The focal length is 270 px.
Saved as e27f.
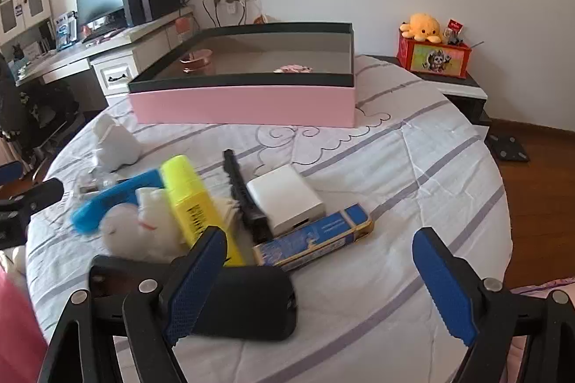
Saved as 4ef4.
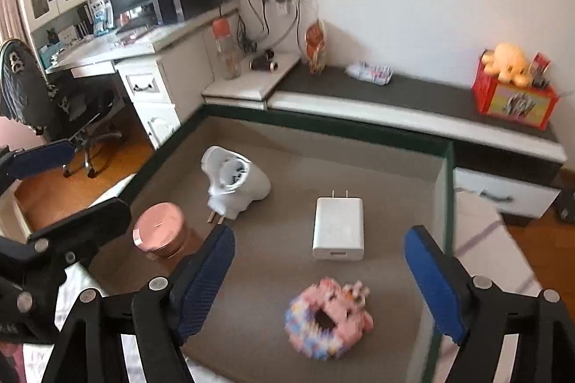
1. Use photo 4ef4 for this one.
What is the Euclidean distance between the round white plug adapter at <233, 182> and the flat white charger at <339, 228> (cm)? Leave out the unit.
10.2
